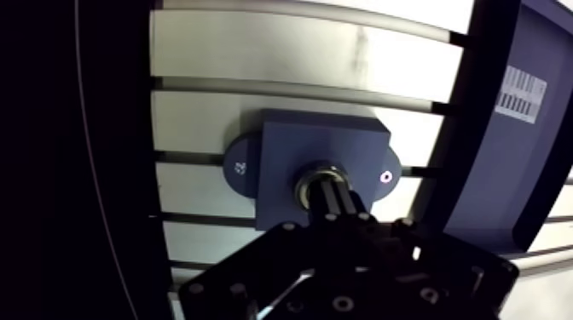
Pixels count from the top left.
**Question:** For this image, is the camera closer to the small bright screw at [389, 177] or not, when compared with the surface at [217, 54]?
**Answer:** no

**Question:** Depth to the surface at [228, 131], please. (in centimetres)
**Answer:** 20.3

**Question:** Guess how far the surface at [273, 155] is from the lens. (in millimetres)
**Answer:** 185

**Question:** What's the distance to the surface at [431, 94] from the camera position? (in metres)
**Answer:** 0.195

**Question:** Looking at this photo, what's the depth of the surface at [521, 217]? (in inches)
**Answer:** 9.5

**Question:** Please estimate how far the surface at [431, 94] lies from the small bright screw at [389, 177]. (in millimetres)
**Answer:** 63

